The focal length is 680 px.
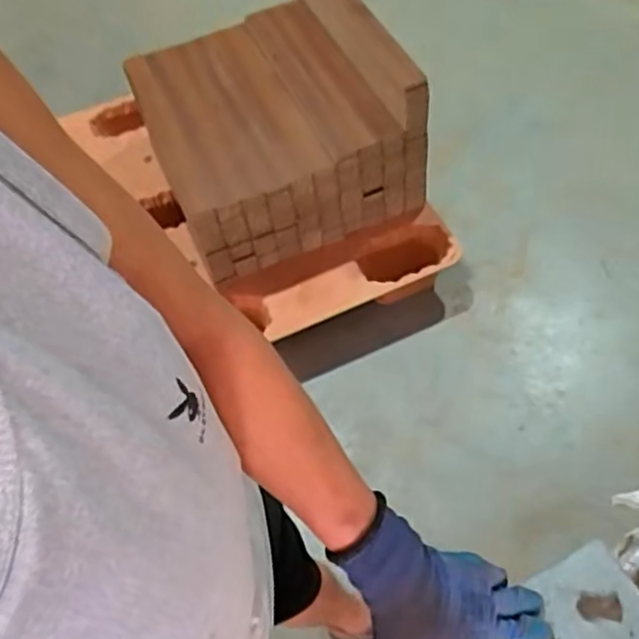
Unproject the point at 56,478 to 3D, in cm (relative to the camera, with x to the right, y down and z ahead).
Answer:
(-9.0, 5.4, 23.8)

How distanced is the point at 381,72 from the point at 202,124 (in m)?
0.46

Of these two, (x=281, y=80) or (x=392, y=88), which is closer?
(x=392, y=88)

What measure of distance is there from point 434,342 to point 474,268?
27.3cm

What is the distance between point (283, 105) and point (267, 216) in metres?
0.30

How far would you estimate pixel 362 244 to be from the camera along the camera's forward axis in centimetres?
169.9

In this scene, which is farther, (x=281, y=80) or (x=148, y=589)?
(x=281, y=80)

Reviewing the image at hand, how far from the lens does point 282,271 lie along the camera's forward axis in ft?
5.43

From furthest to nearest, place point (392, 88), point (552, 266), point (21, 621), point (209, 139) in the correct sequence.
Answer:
point (552, 266) → point (209, 139) → point (392, 88) → point (21, 621)

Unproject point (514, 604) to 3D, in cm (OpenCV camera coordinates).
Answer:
(16.2, 23.6, 56.5)

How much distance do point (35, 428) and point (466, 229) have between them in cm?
188.7

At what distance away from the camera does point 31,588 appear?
0.729 feet

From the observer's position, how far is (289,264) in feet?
5.50

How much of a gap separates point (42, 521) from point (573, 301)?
1716mm

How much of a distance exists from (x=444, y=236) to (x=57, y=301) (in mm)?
1544

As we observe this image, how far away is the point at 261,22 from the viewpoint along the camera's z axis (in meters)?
1.75

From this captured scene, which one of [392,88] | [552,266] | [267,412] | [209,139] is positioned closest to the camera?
[267,412]

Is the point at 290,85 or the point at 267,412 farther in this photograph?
the point at 290,85

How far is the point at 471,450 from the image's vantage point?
5.138 feet

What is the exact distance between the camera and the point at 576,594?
23.52 inches

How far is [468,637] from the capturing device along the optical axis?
504 millimetres

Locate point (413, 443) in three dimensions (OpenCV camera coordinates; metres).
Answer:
(0.221, 0.289, 1.595)

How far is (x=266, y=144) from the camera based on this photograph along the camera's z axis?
160.1 centimetres
